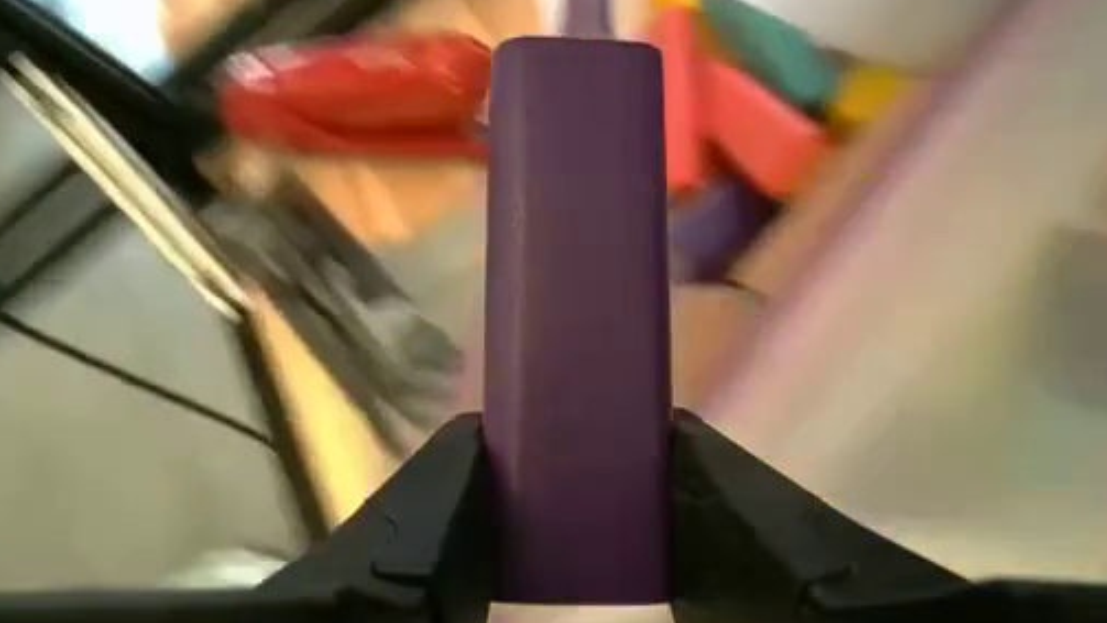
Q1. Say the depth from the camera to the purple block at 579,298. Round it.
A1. 9 centimetres

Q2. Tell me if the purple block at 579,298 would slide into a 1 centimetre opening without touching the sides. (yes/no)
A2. No

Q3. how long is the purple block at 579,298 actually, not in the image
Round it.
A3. 8 centimetres

